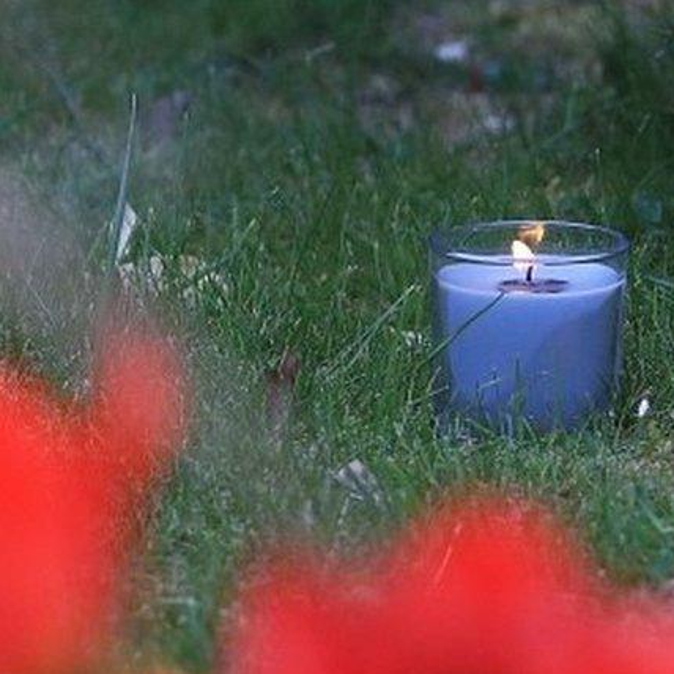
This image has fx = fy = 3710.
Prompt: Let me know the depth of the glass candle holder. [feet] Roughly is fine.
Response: 5

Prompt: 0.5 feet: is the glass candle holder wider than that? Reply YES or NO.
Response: NO

